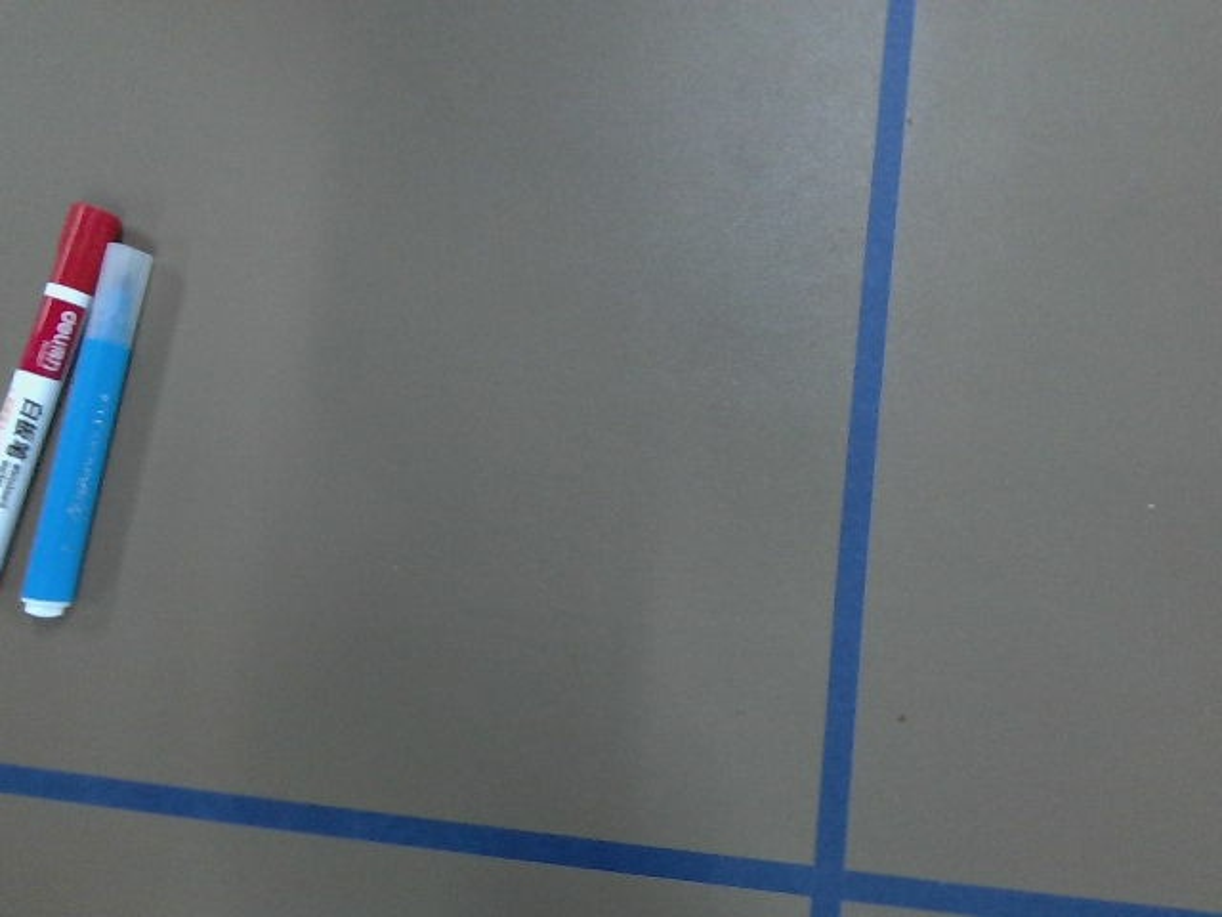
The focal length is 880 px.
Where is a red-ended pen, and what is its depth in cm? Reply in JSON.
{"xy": [27, 411], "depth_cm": 31.0}
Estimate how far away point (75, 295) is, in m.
0.315
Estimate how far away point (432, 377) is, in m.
0.321
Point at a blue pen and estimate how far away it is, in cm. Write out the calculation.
Position in the image: (52, 574)
Edges: (44, 616), (129, 247)
Size in pixels = √((129 - 44)² + (616 - 247)²) = 379 px
True size ≈ 13.3 cm
Depth = focal length × true size / size in pixels = 880 × 13.3 / 379 = 30.9 cm
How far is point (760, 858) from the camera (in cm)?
29.8
